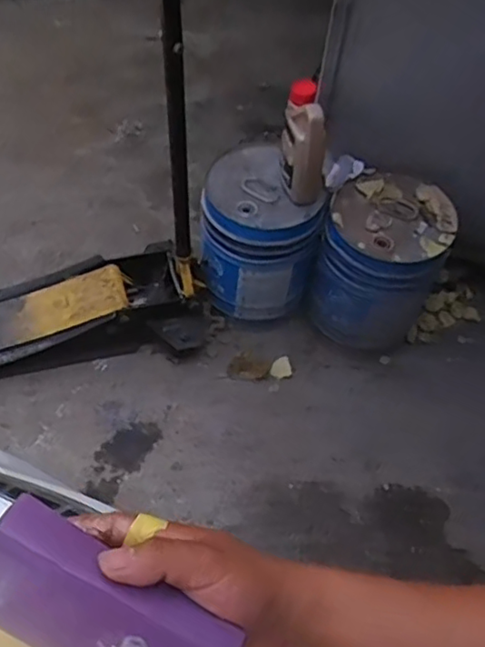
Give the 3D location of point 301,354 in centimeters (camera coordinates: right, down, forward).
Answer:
(13.9, 7.9, 149.6)

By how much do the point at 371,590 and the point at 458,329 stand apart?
1.371 m

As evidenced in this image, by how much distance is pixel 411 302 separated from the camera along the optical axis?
1.398 meters

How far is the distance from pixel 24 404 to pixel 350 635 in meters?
1.178

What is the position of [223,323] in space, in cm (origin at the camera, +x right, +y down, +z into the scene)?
(-4.6, 0.3, 150.8)

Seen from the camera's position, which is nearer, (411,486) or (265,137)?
(411,486)

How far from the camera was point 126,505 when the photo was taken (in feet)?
4.106

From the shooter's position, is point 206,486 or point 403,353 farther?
point 403,353

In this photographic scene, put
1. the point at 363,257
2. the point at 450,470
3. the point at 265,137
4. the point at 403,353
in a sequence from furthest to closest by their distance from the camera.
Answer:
the point at 265,137 → the point at 403,353 → the point at 450,470 → the point at 363,257

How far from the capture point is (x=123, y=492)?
1.265 meters

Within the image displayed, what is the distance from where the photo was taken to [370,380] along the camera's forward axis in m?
1.481

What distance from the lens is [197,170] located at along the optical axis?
1.865m

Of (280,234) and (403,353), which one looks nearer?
(280,234)

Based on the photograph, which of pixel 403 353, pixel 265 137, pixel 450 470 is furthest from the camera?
pixel 265 137

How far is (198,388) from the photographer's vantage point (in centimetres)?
142.5

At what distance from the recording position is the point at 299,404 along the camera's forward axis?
144.6 cm

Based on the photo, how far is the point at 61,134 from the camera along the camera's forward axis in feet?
5.893

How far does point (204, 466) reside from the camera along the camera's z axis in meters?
1.308

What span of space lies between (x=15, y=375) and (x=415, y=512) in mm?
941

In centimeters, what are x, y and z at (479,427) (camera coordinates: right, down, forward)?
(55.7, 24.9, 147.8)

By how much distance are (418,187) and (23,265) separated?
946 millimetres

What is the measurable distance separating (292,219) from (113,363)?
0.535m

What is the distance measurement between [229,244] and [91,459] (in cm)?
54.4
